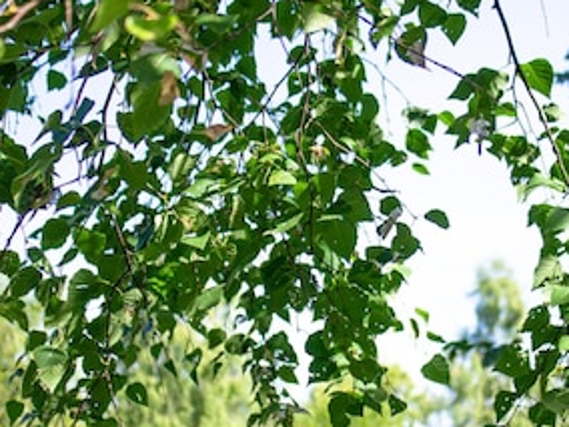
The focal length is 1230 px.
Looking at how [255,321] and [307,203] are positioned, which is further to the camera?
[255,321]

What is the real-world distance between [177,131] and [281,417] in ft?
2.85

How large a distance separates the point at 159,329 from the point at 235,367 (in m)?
19.2

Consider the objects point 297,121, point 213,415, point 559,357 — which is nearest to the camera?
point 559,357

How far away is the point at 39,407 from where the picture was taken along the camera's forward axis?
249cm

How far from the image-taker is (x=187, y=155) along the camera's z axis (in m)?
2.14

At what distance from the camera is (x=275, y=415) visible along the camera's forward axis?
2.97 m

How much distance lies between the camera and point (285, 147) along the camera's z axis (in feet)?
8.24

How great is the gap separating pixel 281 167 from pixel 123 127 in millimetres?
552

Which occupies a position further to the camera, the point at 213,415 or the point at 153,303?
the point at 213,415

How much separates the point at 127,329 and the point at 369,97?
0.71 meters

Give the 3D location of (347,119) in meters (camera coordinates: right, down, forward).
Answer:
(0.13, -0.19, 2.47)

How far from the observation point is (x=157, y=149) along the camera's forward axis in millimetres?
2460

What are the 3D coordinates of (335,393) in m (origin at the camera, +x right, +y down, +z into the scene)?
(0.11, 0.38, 2.56)

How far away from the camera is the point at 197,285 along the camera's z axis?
239cm

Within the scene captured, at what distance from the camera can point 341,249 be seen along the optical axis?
2.00 meters

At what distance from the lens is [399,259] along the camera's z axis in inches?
92.1

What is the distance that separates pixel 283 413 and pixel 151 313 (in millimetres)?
685

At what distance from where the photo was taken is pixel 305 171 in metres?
2.01

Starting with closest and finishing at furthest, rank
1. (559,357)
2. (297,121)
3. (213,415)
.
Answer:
(559,357)
(297,121)
(213,415)

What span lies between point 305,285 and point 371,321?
0.30 meters

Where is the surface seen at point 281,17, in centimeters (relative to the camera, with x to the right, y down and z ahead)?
(0, -29, 183)

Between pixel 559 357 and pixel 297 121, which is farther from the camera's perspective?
pixel 297 121
